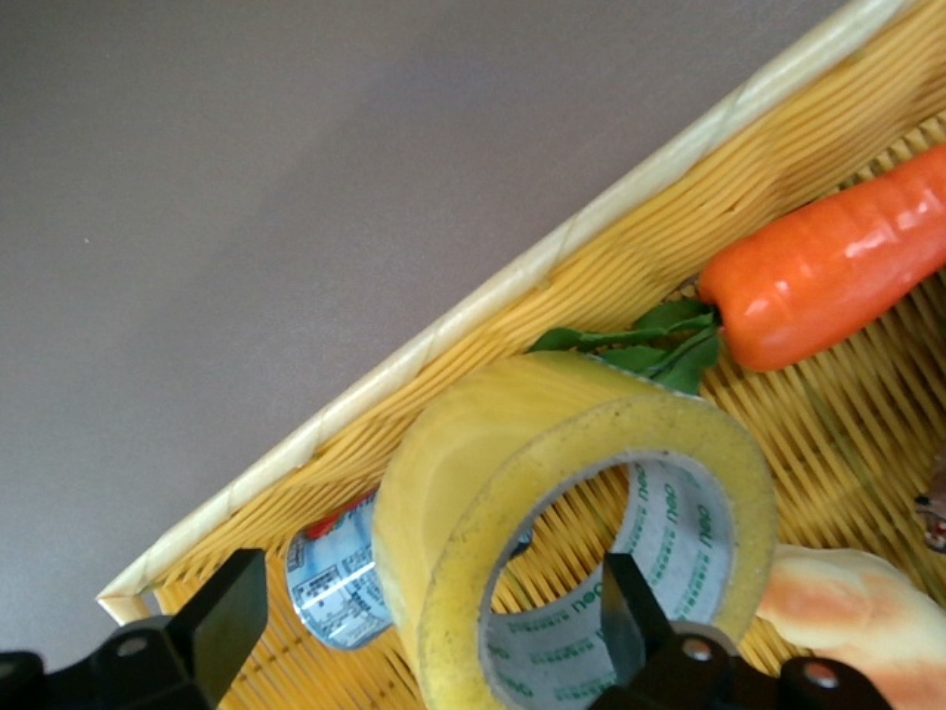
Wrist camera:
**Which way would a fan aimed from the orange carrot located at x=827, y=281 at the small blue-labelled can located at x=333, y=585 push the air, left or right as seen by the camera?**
Left.

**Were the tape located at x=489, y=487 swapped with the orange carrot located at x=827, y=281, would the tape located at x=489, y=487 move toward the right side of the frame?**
Yes.

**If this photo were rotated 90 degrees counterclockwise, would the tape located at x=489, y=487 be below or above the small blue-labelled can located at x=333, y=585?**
Above.

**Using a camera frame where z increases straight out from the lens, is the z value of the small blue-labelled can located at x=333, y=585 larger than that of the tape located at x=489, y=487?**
Yes.

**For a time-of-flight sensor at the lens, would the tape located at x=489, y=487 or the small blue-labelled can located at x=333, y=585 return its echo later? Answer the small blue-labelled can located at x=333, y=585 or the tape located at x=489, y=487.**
The small blue-labelled can.

